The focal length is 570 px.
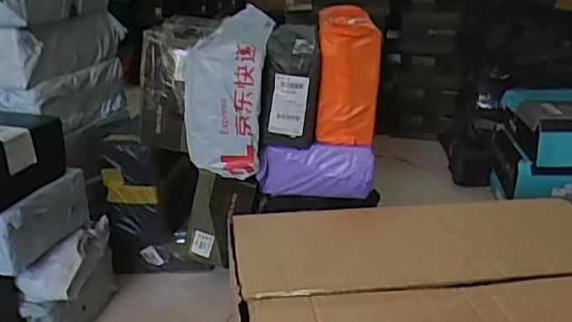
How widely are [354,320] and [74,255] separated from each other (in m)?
0.66

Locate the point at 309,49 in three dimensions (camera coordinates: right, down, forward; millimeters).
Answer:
(50, -241, 1239)

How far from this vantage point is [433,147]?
7.900 ft

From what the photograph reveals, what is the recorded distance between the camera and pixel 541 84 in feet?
6.19

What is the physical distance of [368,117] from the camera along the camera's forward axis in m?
1.28

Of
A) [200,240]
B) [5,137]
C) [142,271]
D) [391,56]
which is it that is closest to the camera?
[5,137]

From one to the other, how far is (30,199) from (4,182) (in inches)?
2.90

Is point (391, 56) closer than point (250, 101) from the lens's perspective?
No

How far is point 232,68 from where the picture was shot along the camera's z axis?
1159 millimetres

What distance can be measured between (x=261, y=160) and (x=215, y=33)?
0.31 meters

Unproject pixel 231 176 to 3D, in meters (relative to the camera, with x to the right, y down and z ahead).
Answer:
(-0.120, 0.034, 1.260)

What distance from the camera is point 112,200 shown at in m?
1.35

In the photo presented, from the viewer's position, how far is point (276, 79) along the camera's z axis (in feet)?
3.94

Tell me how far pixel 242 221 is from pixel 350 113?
411 millimetres

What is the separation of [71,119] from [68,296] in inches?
16.48

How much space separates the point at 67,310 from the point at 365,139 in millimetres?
741

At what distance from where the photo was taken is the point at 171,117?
1259mm

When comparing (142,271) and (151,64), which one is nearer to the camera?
(151,64)

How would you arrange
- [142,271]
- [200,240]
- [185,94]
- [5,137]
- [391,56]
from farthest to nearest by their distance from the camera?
[391,56]
[142,271]
[200,240]
[185,94]
[5,137]

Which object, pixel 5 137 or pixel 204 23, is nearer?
pixel 5 137

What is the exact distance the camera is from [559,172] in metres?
1.59

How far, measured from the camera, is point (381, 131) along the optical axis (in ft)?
7.89

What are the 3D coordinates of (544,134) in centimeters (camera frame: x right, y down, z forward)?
(69.5, -7.1, 152.6)
